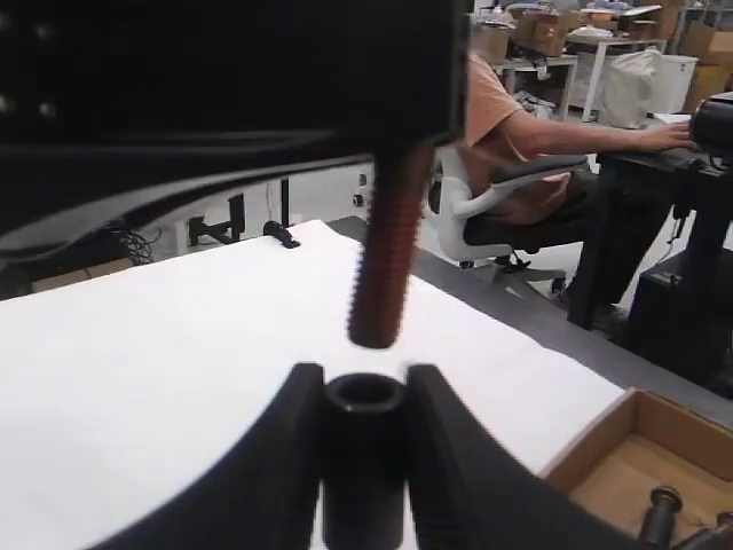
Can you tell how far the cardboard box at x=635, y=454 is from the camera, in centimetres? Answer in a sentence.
The range from the camera to the cardboard box at x=635, y=454 is 45.5 cm.
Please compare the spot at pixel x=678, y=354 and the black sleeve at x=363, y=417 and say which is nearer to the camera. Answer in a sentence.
Between the spot at pixel x=678, y=354 and the black sleeve at x=363, y=417, the lens is nearest to the black sleeve at x=363, y=417.
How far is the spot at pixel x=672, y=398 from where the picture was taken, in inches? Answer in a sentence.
The spot at pixel x=672, y=398 appears at a camera distance of 20.8 in.
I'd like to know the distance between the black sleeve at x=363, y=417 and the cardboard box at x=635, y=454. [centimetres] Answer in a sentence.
A string stretched from the black sleeve at x=363, y=417 to the cardboard box at x=635, y=454 would measure 43.7 cm.
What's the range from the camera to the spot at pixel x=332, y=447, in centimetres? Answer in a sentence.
Seen from the camera, the spot at pixel x=332, y=447 lies at a depth of 10.2 cm.
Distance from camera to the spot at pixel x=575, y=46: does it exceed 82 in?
yes
